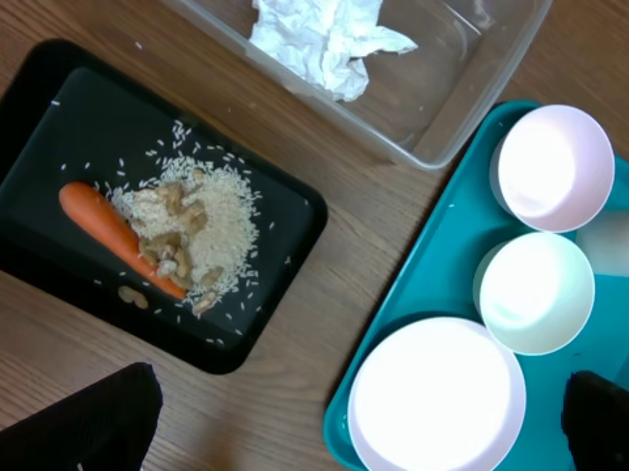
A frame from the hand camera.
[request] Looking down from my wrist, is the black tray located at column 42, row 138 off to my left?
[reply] yes
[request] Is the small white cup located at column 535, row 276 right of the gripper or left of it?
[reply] Going by the photo, right.
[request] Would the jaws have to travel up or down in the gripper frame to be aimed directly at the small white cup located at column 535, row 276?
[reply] Shift down.
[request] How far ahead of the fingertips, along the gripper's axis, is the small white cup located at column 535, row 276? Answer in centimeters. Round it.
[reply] I'd say 31 cm.
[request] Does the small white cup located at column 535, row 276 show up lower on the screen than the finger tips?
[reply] No.
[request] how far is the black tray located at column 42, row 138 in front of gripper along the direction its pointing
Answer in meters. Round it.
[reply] Approximately 0.30 m.
